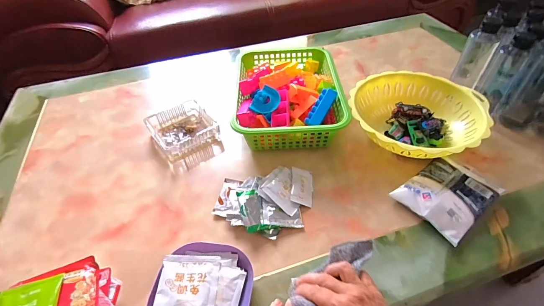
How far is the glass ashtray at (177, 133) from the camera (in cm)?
61.3
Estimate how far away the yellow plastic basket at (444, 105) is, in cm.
58.6
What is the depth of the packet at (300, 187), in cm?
51.0
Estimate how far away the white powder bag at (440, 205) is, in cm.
48.5
